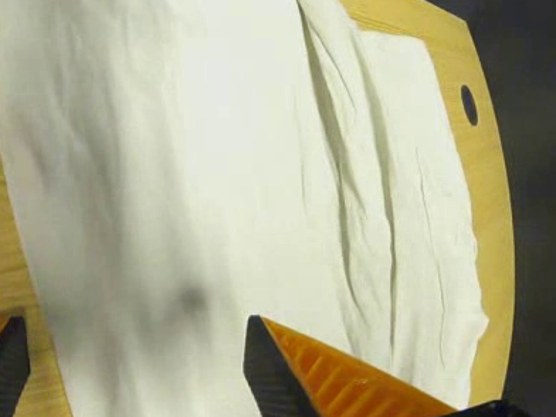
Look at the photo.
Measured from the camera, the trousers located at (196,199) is 193 mm away.
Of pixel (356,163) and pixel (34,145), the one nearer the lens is pixel (34,145).
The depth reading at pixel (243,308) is 209 mm.
